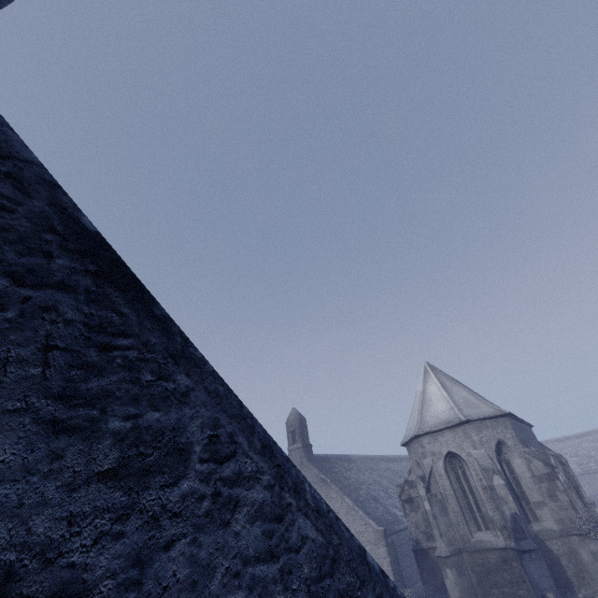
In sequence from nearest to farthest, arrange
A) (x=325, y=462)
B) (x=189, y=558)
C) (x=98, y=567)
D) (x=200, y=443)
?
1. (x=98, y=567)
2. (x=189, y=558)
3. (x=200, y=443)
4. (x=325, y=462)

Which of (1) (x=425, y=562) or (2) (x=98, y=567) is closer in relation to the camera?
(2) (x=98, y=567)

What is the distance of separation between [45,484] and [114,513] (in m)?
0.34

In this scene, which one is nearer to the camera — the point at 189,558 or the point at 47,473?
the point at 47,473

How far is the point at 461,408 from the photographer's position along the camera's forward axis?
56.5 ft

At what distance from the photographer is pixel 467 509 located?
1522cm

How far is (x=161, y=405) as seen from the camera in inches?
74.2

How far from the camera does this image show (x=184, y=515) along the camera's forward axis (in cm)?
167

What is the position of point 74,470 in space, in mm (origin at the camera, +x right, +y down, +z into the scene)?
(-1083, 827, 1441)

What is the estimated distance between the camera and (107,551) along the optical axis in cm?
138

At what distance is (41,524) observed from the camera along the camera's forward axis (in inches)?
50.4

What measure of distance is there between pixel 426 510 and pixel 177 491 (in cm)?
1823

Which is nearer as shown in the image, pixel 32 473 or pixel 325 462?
pixel 32 473

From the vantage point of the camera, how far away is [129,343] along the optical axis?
194cm

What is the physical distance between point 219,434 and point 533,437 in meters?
28.0

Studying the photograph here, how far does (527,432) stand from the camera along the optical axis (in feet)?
67.1

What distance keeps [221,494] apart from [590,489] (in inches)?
2939

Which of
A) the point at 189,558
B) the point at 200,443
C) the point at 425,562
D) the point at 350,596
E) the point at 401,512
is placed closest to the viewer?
the point at 189,558

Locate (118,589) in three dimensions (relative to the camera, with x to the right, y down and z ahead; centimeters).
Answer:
(-81, 130, 134)

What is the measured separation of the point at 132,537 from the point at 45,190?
2245 mm

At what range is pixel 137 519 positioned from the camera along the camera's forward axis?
4.99 feet

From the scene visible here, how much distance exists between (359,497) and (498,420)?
13.0 metres

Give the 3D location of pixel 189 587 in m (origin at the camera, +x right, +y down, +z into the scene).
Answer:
(-0.56, 1.47, 1.53)
